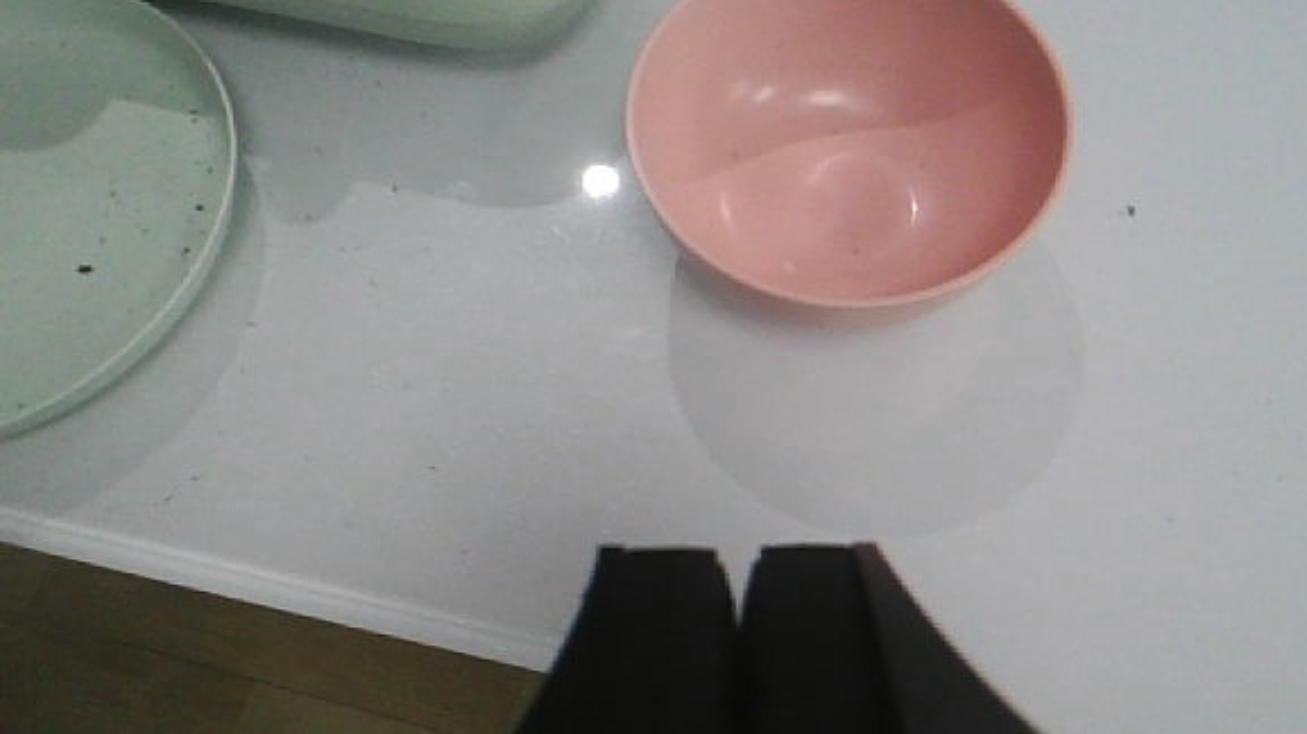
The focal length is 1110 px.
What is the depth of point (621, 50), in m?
0.424
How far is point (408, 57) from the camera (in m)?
0.422
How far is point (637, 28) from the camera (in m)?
0.429
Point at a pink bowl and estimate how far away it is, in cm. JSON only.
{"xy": [850, 121], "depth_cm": 39.0}
